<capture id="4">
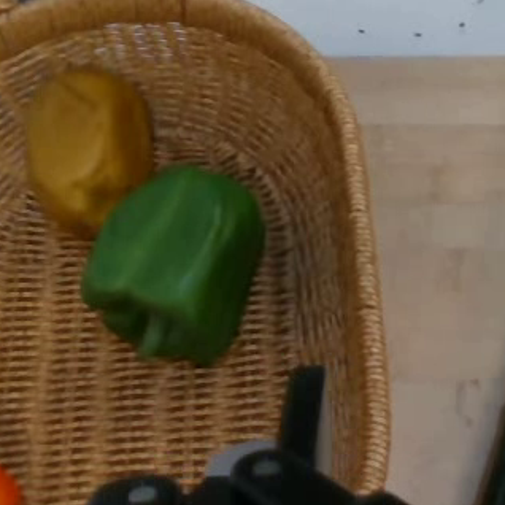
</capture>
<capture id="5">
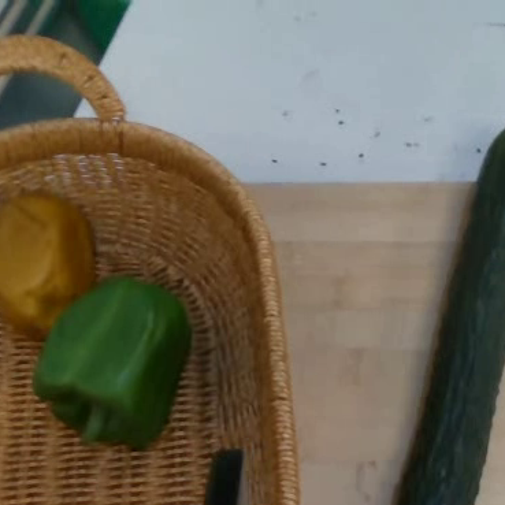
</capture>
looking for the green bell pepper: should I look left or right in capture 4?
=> left
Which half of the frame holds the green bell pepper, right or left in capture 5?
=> left
